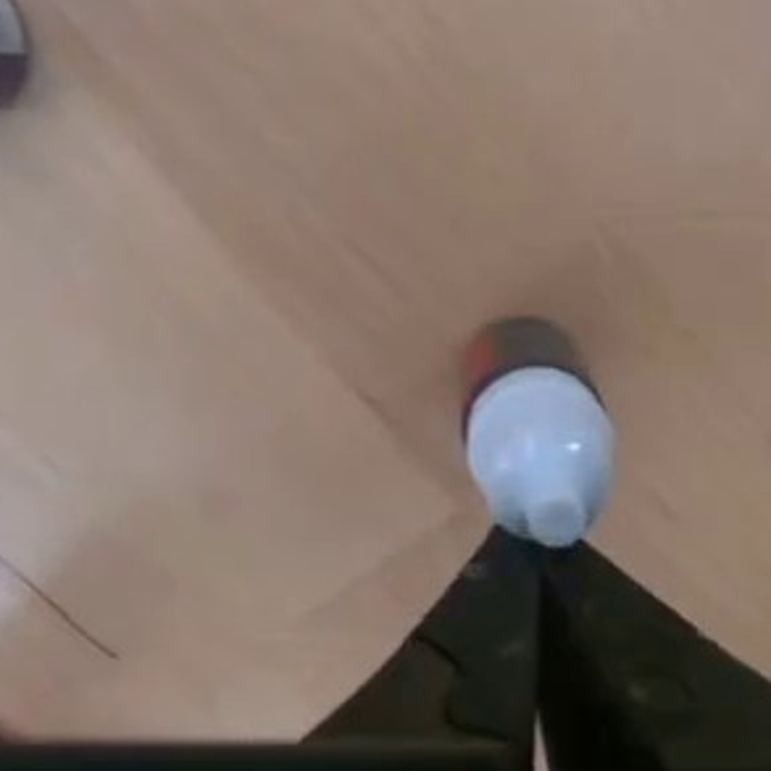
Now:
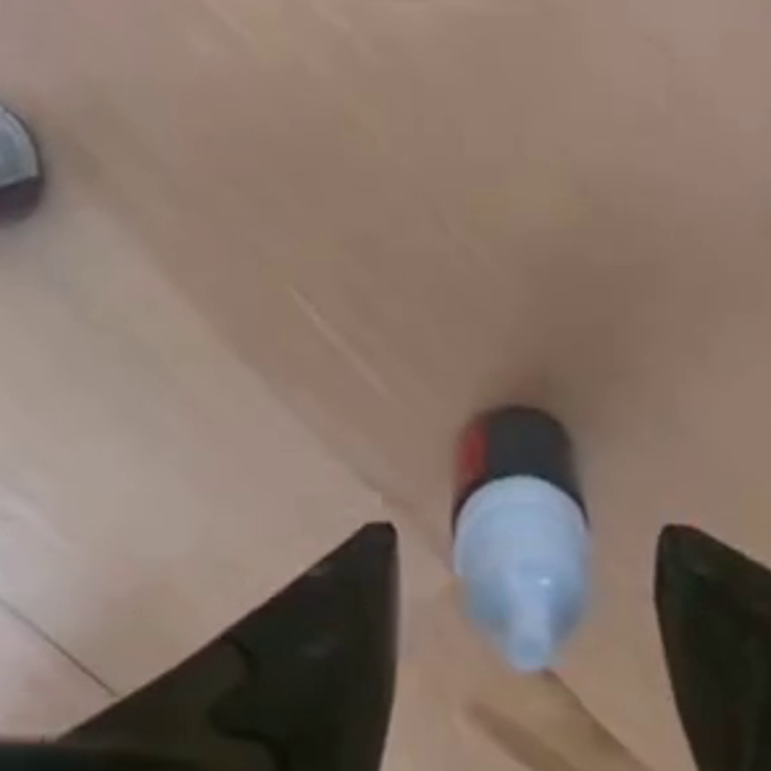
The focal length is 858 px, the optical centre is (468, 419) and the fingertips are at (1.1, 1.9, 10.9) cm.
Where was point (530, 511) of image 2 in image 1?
[546, 396]
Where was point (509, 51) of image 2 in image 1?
out of view
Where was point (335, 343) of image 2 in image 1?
[339, 249]
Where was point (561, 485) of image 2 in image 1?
[575, 374]
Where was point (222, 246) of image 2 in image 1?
[222, 141]
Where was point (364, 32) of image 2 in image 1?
out of view
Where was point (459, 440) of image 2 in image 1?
[465, 350]
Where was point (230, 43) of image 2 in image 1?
out of view
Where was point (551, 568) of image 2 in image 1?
[575, 439]
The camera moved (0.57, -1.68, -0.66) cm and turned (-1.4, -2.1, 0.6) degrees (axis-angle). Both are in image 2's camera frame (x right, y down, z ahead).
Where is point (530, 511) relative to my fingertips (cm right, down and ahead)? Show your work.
Match in image 1: (546, 396)
Lens distortion: small
Corrected for the turn = (546, 396) rotated by (1.4, 2.1, -0.6) degrees = (578, 374)
Shift in y = 374 - 511 = -137 px
Pixels from centre = 374 - 419 = -45 px
Depth = (focal length * move down - pixels from centre * move ahead) / shift = (858 * (-1.68) - (-45) * (-0.66)) / (-137) = (-1441.44 - 29.7) / (-137) = -1471.14 / (-137) = 10.7 cm
Right of the camera = (x - centre x) * depth / focal length = (530 - 468) * 10.7 / 858 = 0.8 cm
Down from the camera = (y - centre y) * depth / focal length = (511 - 419) * 10.7 / 858 = 1.1 cm
From the fingertips = (right, down, depth) - fingertips = (0.8, 1.1, 10.7) - (1.1, 1.9, 10.9) = (-0.3, -0.8, -0.2) cm
If I closed now, would that point be between the fingertips? yes
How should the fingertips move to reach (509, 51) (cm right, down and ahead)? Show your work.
Match in image 1: out of view, so can't triangulate
Depth ≈ 11.7 cm
Right of the camera = (x - centre x) * depth / focal length = (509 - 468) * 11.7 / 858 = 0.6 cm
Down from the camera = (y - centre y) * depth / focal length = (51 - 419) * 11.7 / 858 = -5.0 cm
From the fingertips = (right, down, depth) - fingertips = (0.6, -5.0, 11.7) - (1.1, 1.9, 10.9) = (-0.5, -6.9, 0.8) cm
If I closed now, would that point be between the fingertips? no
